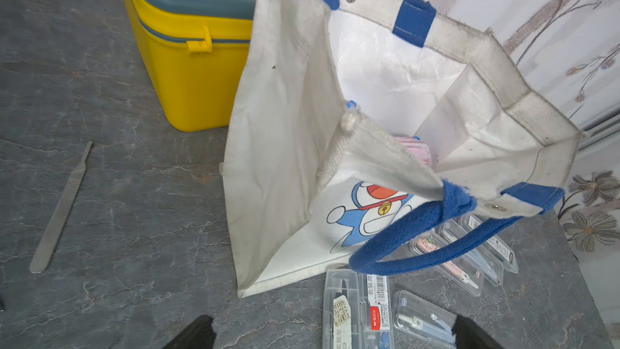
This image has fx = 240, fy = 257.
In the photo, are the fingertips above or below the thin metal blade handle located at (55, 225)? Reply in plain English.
In the photo, the fingertips are below the thin metal blade handle located at (55, 225).

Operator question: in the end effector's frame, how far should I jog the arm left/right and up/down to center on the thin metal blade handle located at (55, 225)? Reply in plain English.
The gripper should go 9.6 inches to the left and 1.2 inches down.

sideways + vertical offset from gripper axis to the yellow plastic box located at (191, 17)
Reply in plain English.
The alignment correction needed for the yellow plastic box located at (191, 17) in the gripper frame is 4.5 inches to the left and 4.6 inches up.

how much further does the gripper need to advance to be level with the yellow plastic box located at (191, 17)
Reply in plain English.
Close to 6.5 inches.

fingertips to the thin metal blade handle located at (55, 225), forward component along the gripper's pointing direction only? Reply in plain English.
I'd say 4.4 inches.

